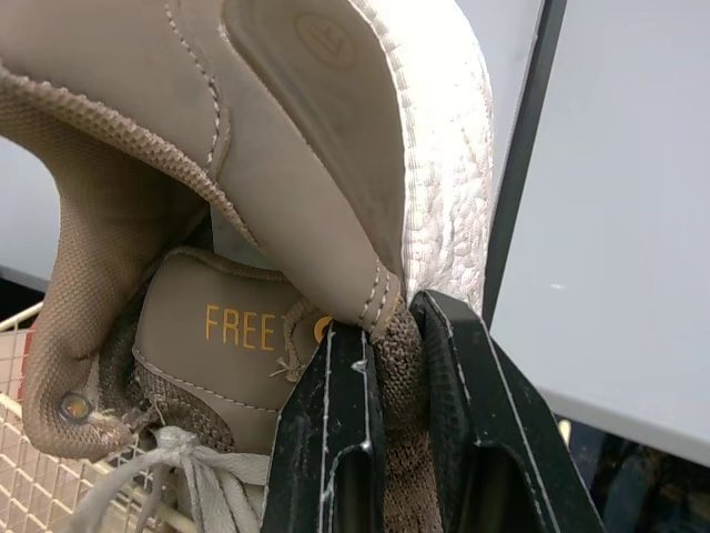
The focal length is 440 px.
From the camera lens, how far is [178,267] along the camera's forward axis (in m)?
0.114

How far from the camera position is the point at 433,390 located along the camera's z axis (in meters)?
0.079

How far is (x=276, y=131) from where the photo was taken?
2.77 inches

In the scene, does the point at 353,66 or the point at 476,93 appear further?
the point at 476,93

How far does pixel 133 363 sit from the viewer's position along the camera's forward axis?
0.392 feet

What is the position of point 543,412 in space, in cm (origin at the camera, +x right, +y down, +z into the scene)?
(2.8, 2.1, 6.5)

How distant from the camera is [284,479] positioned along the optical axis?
0.200ft

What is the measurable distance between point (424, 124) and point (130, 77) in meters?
0.057

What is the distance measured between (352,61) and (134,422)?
10.5 cm

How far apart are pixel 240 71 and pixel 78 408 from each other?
95 mm

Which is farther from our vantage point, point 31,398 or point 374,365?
point 31,398

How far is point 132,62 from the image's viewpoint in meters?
0.066

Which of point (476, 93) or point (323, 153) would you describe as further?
point (476, 93)

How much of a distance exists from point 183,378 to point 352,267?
0.064 m

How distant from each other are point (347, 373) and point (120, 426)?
80mm

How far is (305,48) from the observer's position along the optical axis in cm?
7.7

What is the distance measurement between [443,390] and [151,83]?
6.8 cm

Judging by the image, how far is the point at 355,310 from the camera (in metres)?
0.077

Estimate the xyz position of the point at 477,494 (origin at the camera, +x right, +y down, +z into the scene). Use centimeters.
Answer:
(1.8, 3.3, 6.4)

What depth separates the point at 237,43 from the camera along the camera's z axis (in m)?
0.069

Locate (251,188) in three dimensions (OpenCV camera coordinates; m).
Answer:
(-0.016, -0.013, 0.070)
